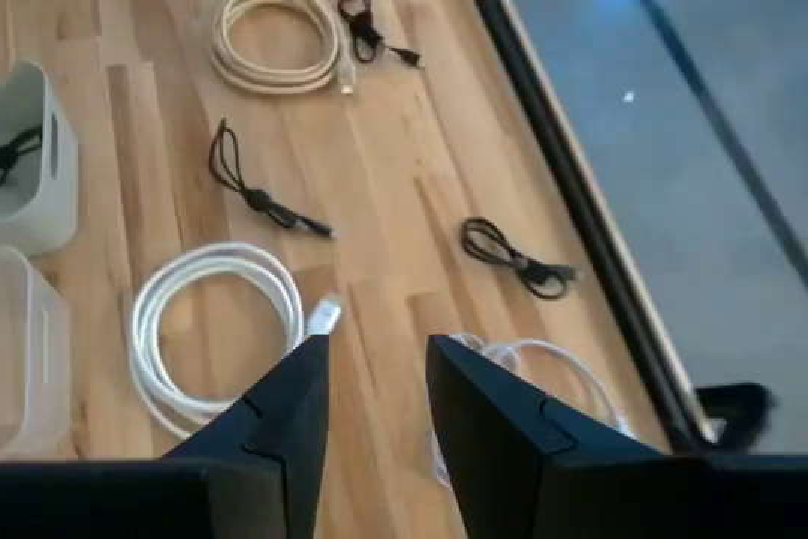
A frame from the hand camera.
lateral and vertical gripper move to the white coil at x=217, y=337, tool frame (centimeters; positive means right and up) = -11, -14
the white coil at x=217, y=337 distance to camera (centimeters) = 40
